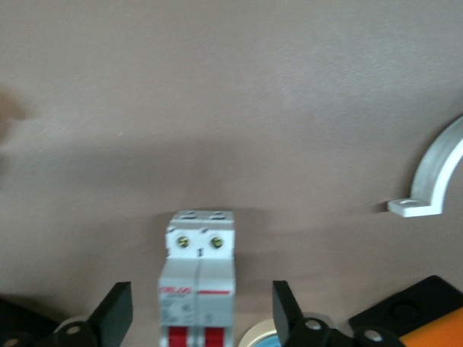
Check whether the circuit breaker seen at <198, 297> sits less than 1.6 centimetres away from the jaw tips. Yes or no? no
